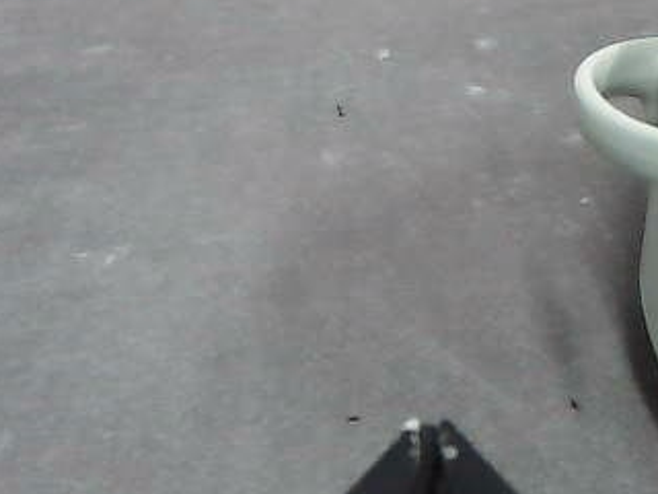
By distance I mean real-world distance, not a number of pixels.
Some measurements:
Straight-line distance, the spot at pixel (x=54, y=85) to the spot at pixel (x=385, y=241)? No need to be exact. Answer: The segment joining the spot at pixel (x=54, y=85) and the spot at pixel (x=385, y=241) has a length of 11 in.
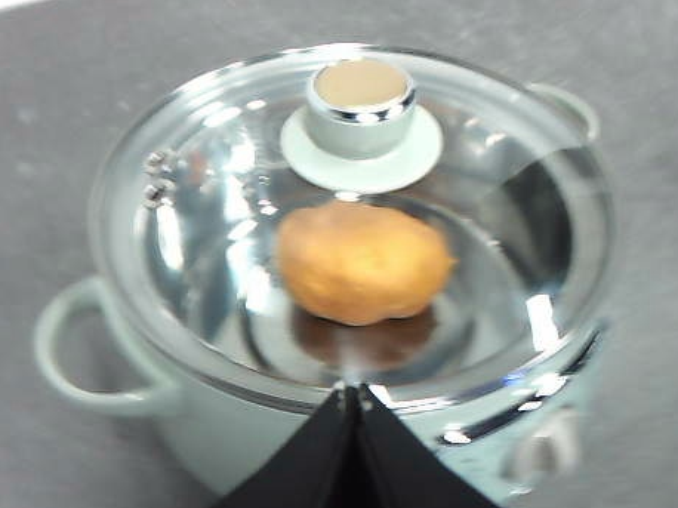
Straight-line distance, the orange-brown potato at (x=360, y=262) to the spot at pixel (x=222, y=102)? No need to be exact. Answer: The segment joining the orange-brown potato at (x=360, y=262) and the spot at pixel (x=222, y=102) has a length of 5 in.
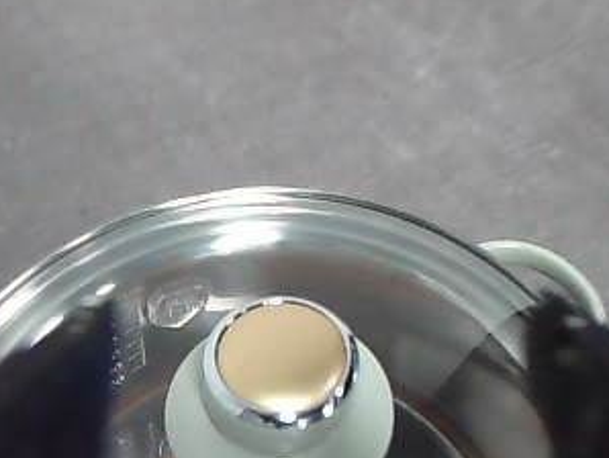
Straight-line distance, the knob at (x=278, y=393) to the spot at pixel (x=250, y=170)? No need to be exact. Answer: The segment joining the knob at (x=278, y=393) and the spot at pixel (x=250, y=170) has a length of 13 in.
